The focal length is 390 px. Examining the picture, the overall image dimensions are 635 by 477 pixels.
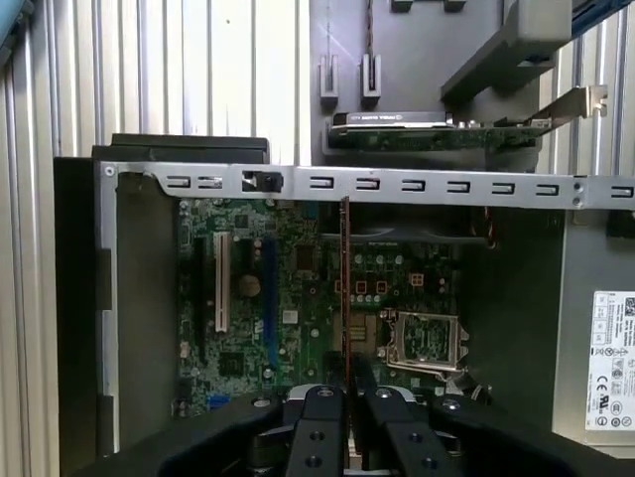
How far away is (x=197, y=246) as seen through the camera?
34.3 cm

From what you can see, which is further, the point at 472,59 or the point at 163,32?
the point at 163,32

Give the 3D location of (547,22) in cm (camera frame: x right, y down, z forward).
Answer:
(12.5, -12.1, 21.2)

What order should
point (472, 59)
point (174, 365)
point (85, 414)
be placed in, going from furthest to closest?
point (174, 365), point (472, 59), point (85, 414)

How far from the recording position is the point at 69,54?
348mm

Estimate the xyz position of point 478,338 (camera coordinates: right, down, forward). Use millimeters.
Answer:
(128, 76, 311)

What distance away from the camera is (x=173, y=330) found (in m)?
0.34

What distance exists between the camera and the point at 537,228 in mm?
231

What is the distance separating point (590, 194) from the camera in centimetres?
19.0

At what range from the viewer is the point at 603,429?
0.704 feet

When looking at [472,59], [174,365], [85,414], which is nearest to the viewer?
[85,414]

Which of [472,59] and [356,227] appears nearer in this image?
[356,227]

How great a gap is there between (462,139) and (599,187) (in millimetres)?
126

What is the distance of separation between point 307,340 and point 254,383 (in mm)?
62

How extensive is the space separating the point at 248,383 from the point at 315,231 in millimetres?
151

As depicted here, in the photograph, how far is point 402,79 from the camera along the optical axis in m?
0.35

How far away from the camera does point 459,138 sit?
29.8 centimetres

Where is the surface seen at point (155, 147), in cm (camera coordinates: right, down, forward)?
(-8.9, -5.2, 21.2)

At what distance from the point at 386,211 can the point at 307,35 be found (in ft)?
0.73

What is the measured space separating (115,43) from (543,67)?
36.7cm

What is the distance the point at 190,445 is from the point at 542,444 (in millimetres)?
80

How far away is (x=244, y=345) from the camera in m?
0.35

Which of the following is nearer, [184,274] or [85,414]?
[85,414]
